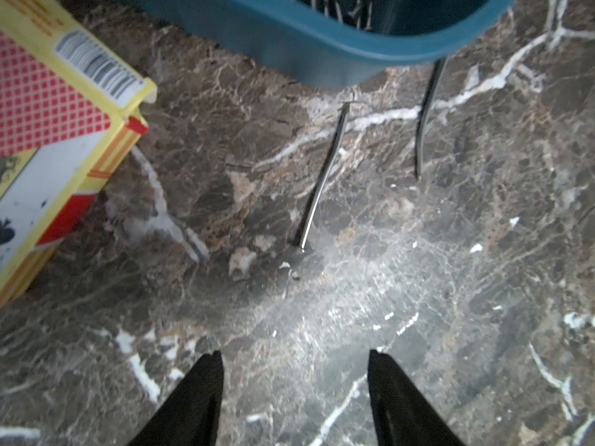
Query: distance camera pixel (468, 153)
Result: 150 millimeters
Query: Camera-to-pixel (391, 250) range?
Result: 149 millimeters
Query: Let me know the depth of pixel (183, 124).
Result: 123 millimeters
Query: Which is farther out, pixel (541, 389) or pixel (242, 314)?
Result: Pixel (541, 389)
